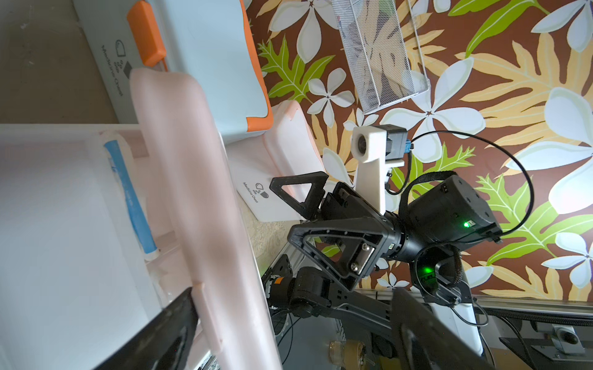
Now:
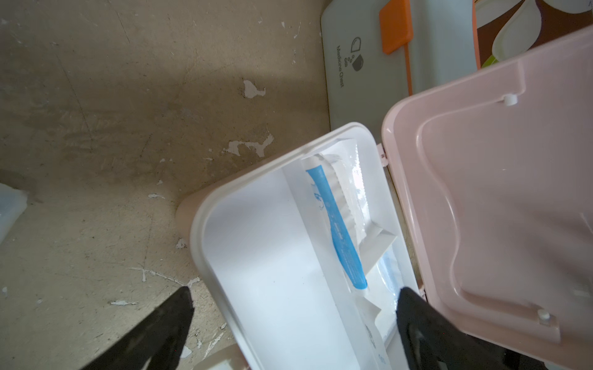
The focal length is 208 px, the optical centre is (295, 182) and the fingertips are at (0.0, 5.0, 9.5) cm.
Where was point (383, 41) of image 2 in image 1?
[139, 50]
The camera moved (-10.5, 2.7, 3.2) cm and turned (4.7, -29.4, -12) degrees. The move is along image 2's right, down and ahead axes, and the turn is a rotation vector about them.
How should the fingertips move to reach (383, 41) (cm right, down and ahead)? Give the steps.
Same point in image 1: (139, 50)
Lens distortion: small
Corrected for the turn = (139, 50) rotated by (-4.7, 29.4, 12) degrees = (292, 79)
Shift in x = 292 − 383 = -91 px
Pixels from centre = 292 − 295 = -3 px
Depth = (focal length × move right − pixels from centre × move ahead) ÷ shift = (208 × (-10.5) − (-3) × 3.2) ÷ (-91) = (-2184 − (-9.6)) ÷ (-91) = -2174.4 ÷ (-91) = 23.9 cm
Right of the camera ≈ 10.1 cm
Down from the camera ≈ -15.3 cm
Offset = (right, down, depth) − fingertips = (10.1, -15.3, 23.9) − (0.0, 5.0, 9.5) = (10.1, -20.3, 14.4) cm
Is that point where the fingertips would close? no
